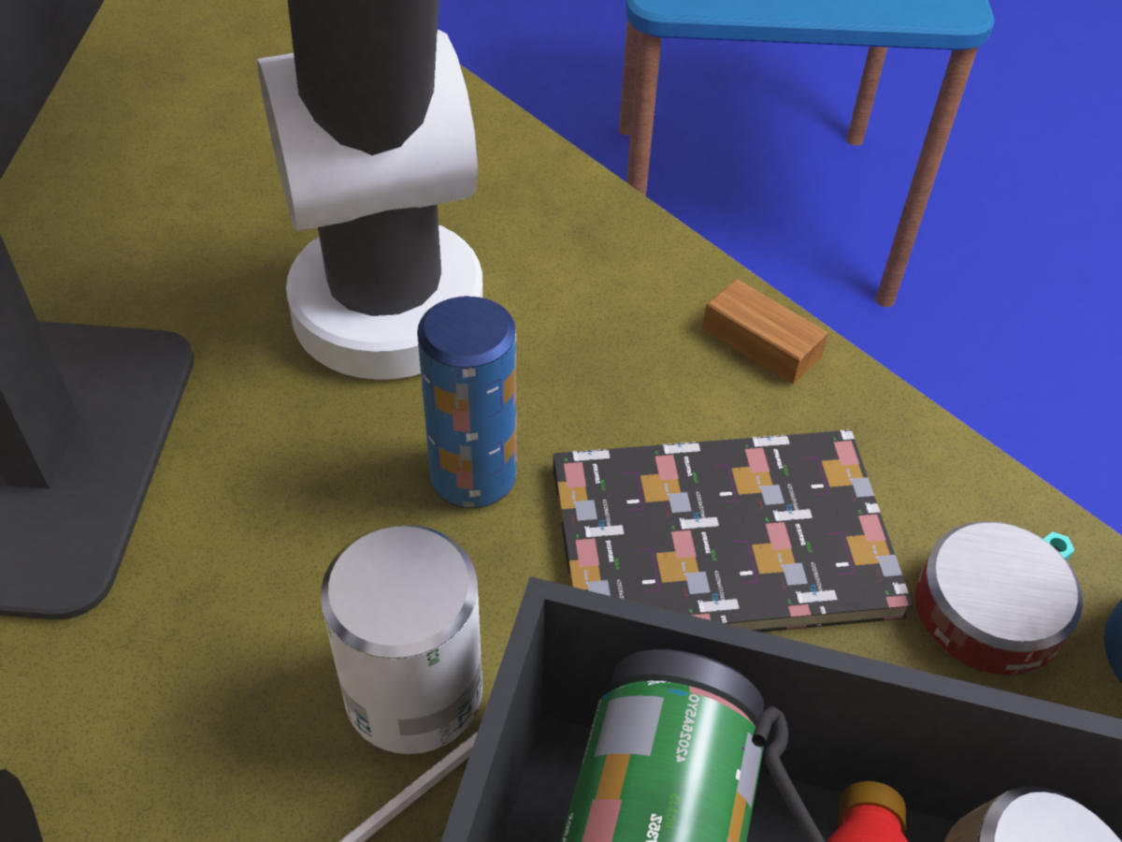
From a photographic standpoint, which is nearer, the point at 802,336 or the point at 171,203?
the point at 802,336

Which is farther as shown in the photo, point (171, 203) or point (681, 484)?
point (171, 203)

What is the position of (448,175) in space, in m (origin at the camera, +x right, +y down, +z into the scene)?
(-0.065, -0.143, 0.712)

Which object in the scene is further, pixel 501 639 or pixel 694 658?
pixel 501 639

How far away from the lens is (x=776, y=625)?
692 millimetres

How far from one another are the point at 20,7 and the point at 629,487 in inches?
17.76

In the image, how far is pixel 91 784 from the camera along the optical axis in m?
0.626

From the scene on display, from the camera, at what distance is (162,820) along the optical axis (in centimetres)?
61.5

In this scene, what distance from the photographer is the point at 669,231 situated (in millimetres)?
909

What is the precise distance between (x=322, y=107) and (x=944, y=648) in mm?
452

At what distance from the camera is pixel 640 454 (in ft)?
2.477

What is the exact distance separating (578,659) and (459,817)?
0.121m

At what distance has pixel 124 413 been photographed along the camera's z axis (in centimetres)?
77.1

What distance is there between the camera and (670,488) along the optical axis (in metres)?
0.739

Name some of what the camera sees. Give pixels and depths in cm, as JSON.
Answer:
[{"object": "book", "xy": [733, 530], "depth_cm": 72.0}]

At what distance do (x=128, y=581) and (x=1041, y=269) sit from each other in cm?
154.1

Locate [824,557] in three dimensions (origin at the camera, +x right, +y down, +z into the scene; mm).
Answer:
(152, 79, 710)

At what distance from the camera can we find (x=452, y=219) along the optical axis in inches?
35.91
